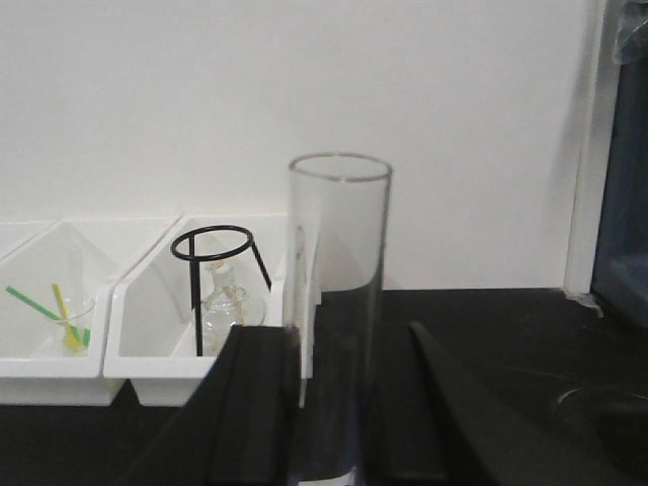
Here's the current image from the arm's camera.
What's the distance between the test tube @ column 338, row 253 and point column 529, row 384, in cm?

approx. 44.6 centimeters

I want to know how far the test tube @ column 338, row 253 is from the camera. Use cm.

approx. 9.8 centimeters

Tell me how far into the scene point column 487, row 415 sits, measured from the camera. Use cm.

approx. 7.9 centimeters

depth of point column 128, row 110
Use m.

approx. 0.587 meters

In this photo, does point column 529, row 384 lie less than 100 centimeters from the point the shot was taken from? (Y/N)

Y

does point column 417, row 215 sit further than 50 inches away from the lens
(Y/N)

N

